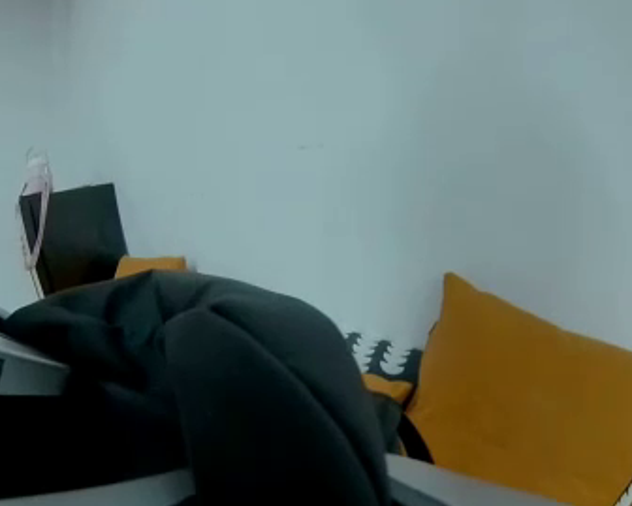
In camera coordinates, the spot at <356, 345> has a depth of 52.2 centimeters.
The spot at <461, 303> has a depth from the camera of 36.8 centimeters.
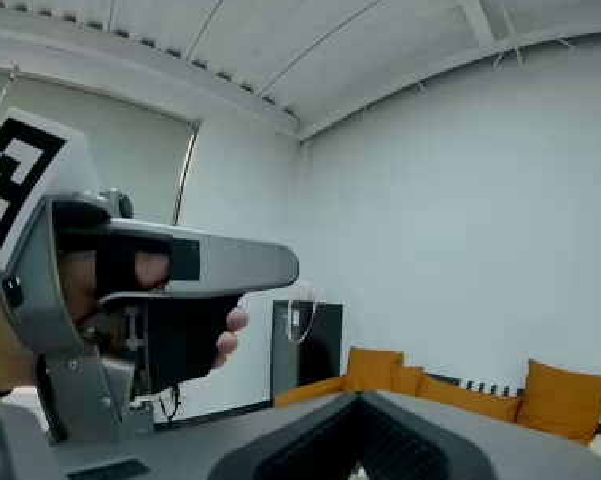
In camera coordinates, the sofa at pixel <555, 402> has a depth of 46.7 centimeters.
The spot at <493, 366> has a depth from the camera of 83.4 centimeters.
